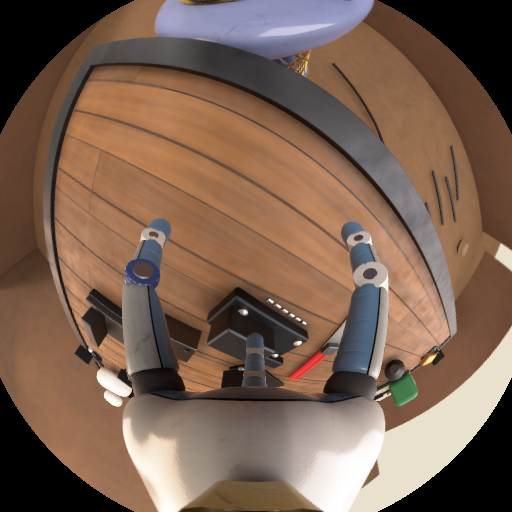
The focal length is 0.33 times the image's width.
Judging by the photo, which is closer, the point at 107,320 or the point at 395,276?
the point at 395,276

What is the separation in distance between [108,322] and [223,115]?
0.511 m

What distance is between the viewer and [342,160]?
0.175m

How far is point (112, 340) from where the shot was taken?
401mm

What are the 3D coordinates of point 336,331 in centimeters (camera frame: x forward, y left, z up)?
(31.3, -17.2, -16.1)

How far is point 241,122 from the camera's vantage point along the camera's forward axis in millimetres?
158

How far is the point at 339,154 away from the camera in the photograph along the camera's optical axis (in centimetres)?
17.2

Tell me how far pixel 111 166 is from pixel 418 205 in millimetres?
489

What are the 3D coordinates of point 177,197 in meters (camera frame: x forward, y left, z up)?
(0.201, 0.104, 0.078)

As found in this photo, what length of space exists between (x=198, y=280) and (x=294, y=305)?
166mm

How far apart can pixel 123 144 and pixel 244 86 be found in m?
0.186

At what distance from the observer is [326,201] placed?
0.662 feet

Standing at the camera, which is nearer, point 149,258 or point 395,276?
point 149,258

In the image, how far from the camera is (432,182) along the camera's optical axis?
2.606 ft

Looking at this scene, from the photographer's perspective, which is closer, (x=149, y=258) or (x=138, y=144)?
(x=149, y=258)

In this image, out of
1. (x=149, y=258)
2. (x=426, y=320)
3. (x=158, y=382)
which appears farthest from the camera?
(x=426, y=320)

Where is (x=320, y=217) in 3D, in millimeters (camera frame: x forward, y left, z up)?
(212, -86, 51)

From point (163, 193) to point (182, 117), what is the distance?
10.6 centimetres

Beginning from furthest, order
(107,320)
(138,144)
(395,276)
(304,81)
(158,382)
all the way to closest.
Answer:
(107,320) > (395,276) > (138,144) > (304,81) > (158,382)

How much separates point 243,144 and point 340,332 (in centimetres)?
38.4

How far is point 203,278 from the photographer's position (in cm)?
25.9

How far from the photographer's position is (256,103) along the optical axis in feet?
0.479

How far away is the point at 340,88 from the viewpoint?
0.596 metres
